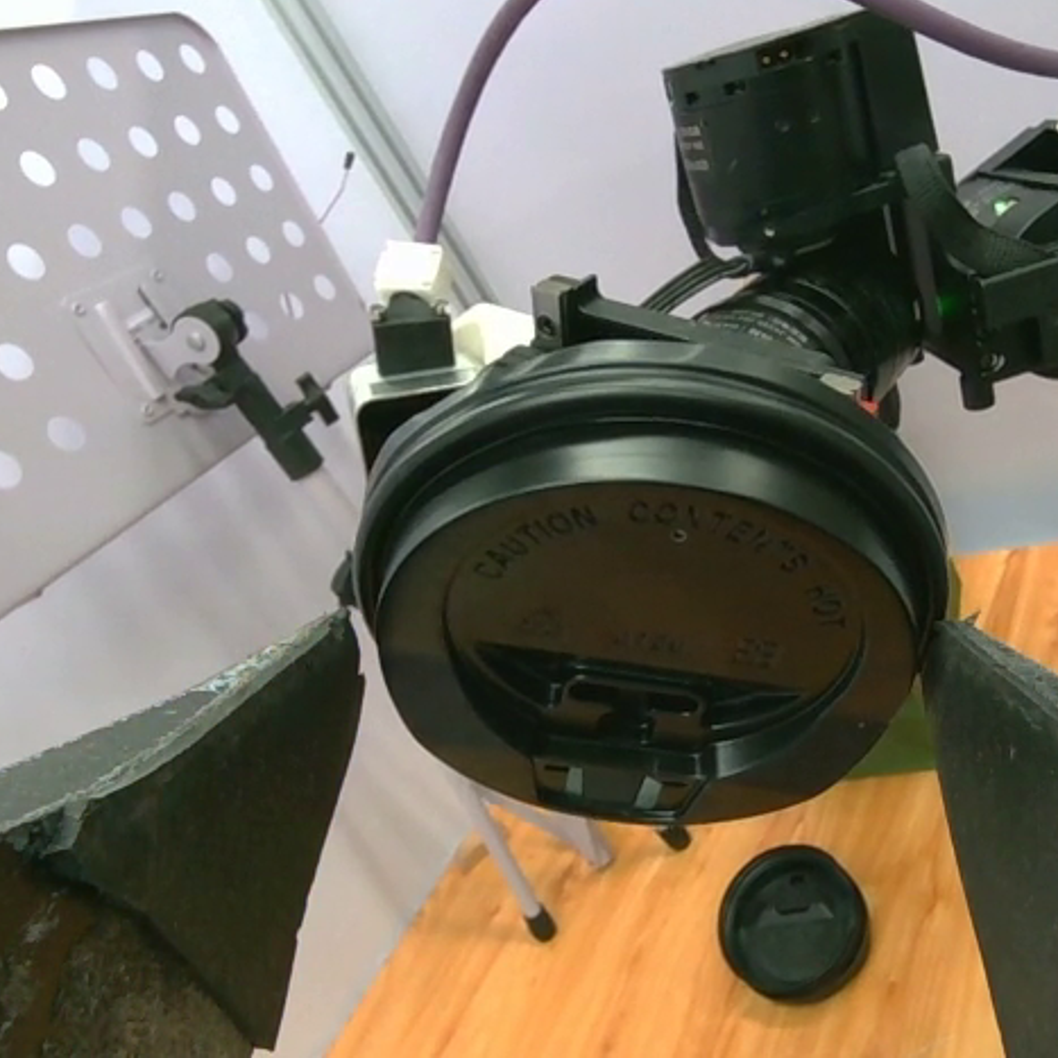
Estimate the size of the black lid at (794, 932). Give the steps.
True span: about 9.2 cm
Opposite edges: (794, 846), (794, 1000)
Apparent span = 1000 - 846 = 154 px
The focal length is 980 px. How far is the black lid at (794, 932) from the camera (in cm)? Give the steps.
Depth = focal length * true span / apparent span = 980 * 9.2 / 154 = 58.5 cm
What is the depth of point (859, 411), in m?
0.12
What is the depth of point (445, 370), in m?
0.29
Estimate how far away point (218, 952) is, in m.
0.10
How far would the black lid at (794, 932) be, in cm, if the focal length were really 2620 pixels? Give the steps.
Depth = focal length * true span / apparent span = 2620 * 9.2 / 154 = 156.5 cm
